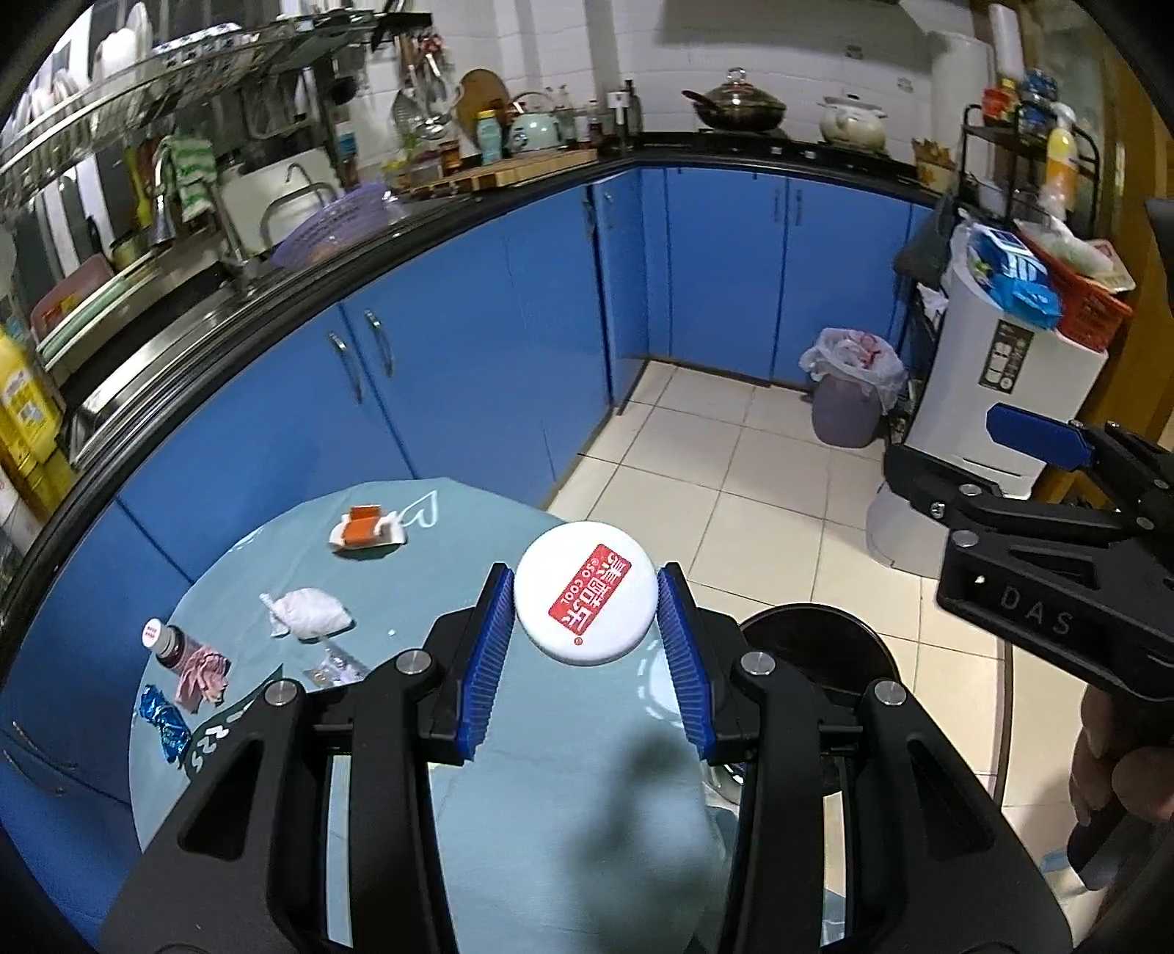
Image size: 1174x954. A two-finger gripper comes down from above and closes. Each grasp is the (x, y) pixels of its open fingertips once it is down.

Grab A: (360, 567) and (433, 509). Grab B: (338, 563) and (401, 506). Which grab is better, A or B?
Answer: B

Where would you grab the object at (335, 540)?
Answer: [[333, 562], [405, 509]]

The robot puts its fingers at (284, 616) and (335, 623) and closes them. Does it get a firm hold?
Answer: No

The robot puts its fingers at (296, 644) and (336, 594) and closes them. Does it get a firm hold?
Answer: Yes

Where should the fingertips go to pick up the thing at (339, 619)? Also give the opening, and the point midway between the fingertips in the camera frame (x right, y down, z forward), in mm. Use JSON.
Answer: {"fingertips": [[287, 658], [325, 578]], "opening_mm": 86, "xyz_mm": [-243, 126, 327]}

